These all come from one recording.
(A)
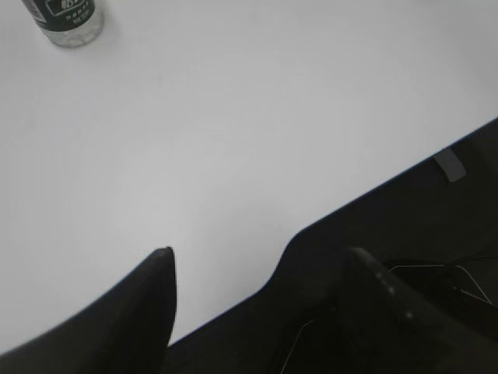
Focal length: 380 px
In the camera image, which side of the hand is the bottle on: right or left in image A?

left

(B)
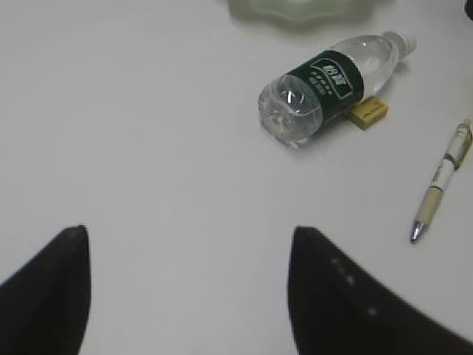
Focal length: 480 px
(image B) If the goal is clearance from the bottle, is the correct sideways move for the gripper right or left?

left

